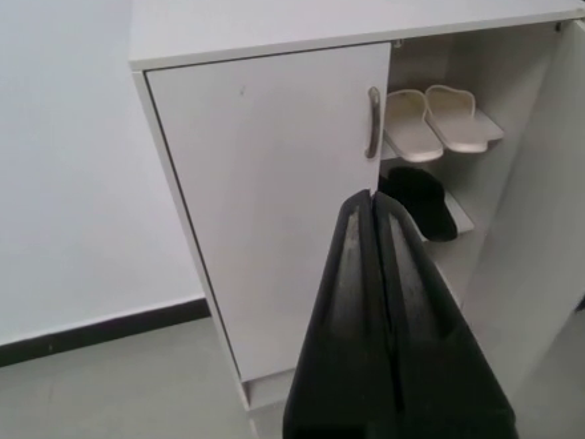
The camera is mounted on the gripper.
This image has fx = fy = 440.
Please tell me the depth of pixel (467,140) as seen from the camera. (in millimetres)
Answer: Roughly 593 mm
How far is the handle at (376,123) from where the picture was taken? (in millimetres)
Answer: Roughly 461 mm
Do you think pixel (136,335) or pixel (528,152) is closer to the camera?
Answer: Pixel (528,152)
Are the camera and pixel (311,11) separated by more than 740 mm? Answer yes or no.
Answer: No
